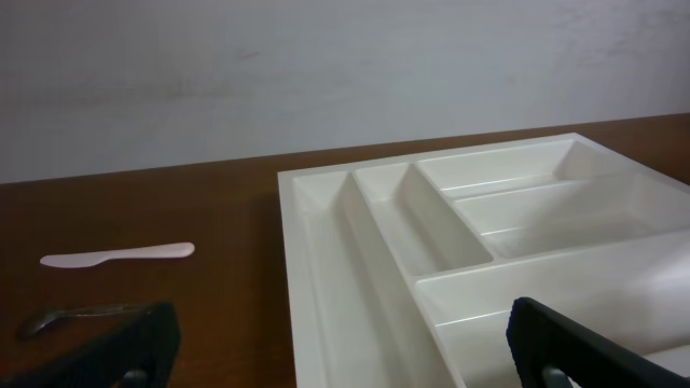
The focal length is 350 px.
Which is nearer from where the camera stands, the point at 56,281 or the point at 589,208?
the point at 56,281

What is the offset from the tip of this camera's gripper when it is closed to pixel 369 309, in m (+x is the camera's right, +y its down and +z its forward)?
(0.021, 0.068, 0.215)

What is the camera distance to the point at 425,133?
64.0 cm

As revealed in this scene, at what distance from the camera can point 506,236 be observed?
0.389m

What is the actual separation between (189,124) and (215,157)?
6.8 centimetres

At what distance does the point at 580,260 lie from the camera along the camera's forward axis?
29.4 cm

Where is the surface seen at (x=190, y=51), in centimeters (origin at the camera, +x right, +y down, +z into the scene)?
(-23.2, -21.3, 51.6)

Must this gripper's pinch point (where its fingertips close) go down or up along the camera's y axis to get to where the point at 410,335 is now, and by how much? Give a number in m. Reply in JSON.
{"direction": "down", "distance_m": 0.070}

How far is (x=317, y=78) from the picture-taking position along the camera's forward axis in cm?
56.4

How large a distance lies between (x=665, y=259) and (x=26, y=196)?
2.647 ft

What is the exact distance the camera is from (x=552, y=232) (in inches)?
15.38

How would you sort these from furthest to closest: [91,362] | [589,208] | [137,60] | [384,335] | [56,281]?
[137,60] → [589,208] → [56,281] → [384,335] → [91,362]

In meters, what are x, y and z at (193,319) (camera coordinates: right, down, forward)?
(-0.137, 0.111, 0.311)

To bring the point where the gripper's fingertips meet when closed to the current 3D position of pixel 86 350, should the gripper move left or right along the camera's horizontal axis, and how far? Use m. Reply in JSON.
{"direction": "left", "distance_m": 0.048}

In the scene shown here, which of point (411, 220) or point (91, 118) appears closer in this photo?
point (411, 220)

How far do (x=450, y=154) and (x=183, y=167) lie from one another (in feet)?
1.406

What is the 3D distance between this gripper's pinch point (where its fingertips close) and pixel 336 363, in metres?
0.198

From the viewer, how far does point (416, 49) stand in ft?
1.867

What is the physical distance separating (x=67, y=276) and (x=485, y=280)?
1.367 feet

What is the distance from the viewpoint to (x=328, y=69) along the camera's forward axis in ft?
1.840

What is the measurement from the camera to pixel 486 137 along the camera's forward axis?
64.3 cm

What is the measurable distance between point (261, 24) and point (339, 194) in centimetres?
28.7

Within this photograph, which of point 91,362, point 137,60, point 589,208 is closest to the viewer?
point 91,362

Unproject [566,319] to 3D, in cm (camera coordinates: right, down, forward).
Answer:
(4.9, 2.8, 7.8)

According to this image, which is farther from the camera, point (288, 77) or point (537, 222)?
point (288, 77)

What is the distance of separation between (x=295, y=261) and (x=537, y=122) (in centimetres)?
58.4

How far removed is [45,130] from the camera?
20.93 inches
